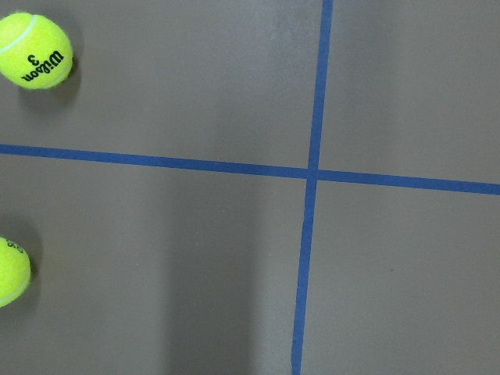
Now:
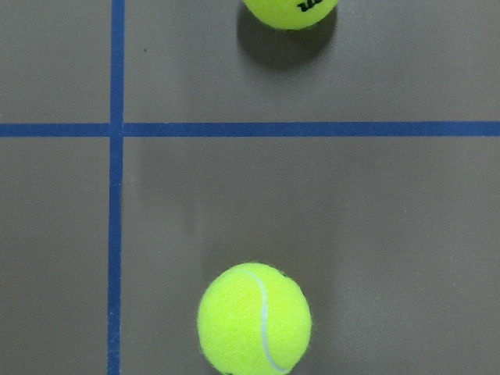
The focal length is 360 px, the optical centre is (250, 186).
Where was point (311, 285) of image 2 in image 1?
[50, 258]
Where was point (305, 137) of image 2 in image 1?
[54, 158]
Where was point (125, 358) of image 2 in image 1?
out of view
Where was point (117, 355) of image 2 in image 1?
out of view
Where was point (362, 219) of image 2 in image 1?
[86, 215]
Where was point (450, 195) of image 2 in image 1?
[142, 204]
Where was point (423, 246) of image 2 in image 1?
[122, 237]
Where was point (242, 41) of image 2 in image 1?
[22, 92]
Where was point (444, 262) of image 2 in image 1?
[135, 249]
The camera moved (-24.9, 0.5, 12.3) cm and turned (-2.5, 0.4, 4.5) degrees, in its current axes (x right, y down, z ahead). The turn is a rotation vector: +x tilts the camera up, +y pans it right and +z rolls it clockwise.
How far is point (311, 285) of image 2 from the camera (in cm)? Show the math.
Match in image 1: (50, 258)
Lens distortion: small
Without the rotation = (50, 258) rotated by (2.5, -0.4, -4.5) degrees = (54, 257)
Shift in x = 54 − 311 = -257 px
Pixels from centre = 54 − 250 = -196 px
Depth = (focal length × move right − pixels from centre × move ahead) / shift = (360 × (-24.9) − (-196) × 12.3) / (-257) = (-8964 − (-2410.8)) / (-257) = -6553.2 / (-257) = 25.5 cm
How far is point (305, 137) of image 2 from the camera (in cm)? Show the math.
Match in image 1: (54, 158)
Lens distortion: small
Without the rotation = (54, 158) rotated by (2.5, -0.4, -4.5) degrees = (48, 158)
Shift in x = 48 − 305 = -257 px
Pixels from centre = 48 − 250 = -202 px
Depth = (focal length × move right − pixels from centre × move ahead) / shift = (360 × (-24.9) − (-202) × 12.3) / (-257) = (-8964 − (-2484.6)) / (-257) = -6479.4 / (-257) = 25.2 cm
